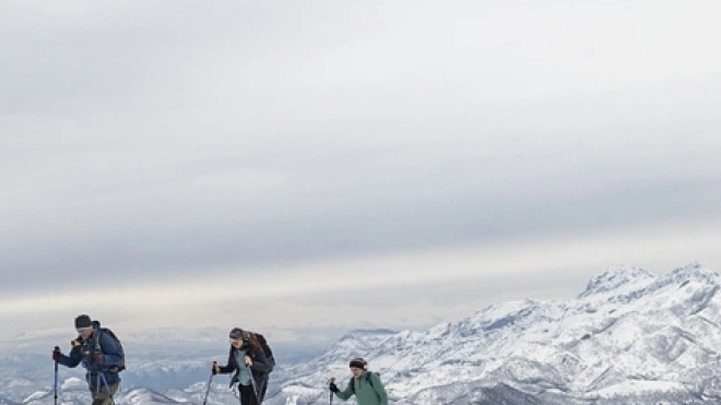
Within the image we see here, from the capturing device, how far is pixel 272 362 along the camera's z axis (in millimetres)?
23978

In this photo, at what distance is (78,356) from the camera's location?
20448 millimetres

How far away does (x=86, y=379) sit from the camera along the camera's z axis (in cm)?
2018

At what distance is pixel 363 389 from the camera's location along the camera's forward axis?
82.0ft
